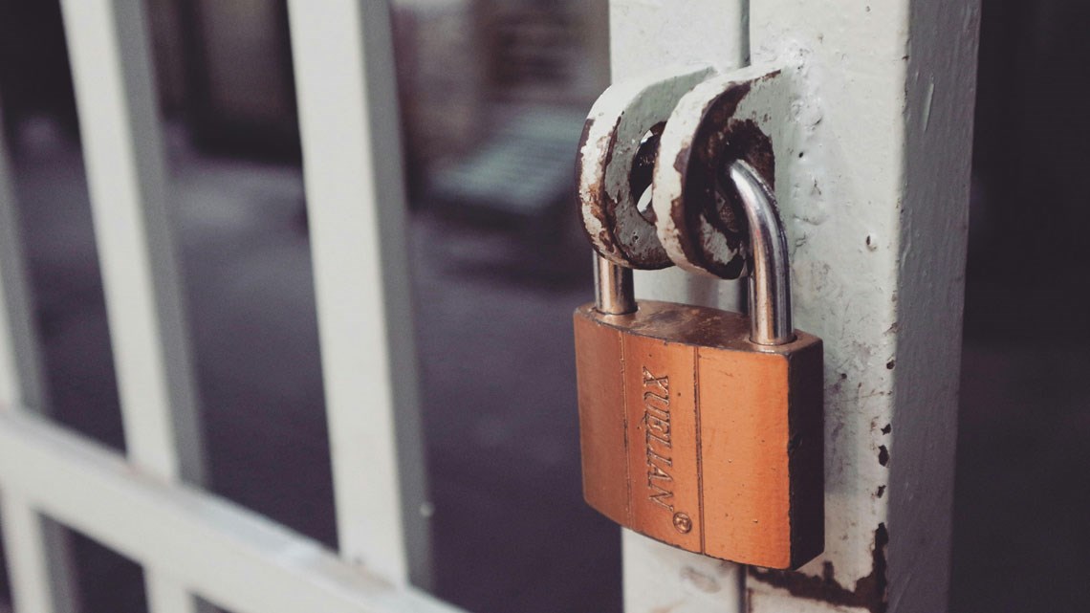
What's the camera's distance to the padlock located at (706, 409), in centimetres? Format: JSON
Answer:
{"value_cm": 29.9}
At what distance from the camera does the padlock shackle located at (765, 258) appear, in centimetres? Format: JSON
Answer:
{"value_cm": 29.4}
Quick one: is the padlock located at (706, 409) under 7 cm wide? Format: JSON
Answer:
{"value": true}
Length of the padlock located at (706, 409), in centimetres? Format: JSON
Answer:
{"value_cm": 7.6}
